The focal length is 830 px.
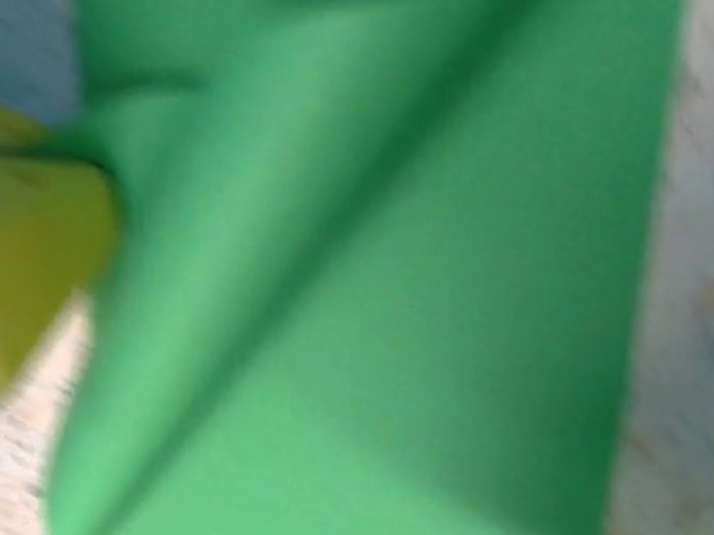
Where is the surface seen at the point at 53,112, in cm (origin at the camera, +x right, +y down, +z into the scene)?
(-5.6, -2.9, 15.2)

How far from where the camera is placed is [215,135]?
0.11m

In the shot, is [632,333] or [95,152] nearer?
[632,333]

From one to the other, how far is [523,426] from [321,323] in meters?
0.03

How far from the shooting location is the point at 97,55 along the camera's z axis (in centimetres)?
14.2

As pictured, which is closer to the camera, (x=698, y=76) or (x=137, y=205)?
(x=698, y=76)

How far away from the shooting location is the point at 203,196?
0.378 feet

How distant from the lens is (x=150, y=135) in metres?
0.13

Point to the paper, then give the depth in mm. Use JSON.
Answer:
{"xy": [401, 264], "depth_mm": 112}

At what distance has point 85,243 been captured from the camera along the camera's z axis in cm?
13.2

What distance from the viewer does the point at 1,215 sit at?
0.11m

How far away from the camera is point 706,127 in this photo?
8.9cm

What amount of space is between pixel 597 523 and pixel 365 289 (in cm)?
4.2

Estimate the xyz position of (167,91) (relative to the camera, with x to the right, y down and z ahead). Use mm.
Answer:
(-30, -28, 131)

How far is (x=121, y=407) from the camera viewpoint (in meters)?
0.13

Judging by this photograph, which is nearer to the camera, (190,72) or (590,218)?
(590,218)

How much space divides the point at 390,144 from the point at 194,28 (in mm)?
42

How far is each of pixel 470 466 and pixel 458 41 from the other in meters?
0.05
